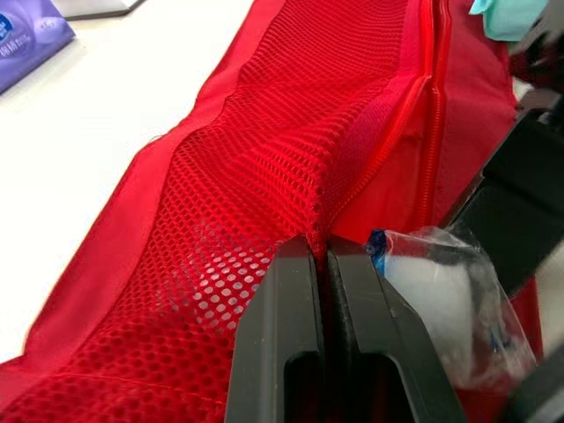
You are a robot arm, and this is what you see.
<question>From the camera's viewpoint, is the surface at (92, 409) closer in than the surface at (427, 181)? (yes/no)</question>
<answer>yes</answer>
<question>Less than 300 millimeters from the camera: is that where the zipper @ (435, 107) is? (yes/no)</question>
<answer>yes</answer>
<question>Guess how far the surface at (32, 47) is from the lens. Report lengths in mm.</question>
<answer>399 millimeters</answer>
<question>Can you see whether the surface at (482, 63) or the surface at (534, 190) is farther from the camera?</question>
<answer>the surface at (482, 63)</answer>
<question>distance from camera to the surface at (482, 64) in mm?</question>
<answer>186 millimeters</answer>
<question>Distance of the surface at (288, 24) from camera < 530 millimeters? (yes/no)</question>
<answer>yes</answer>
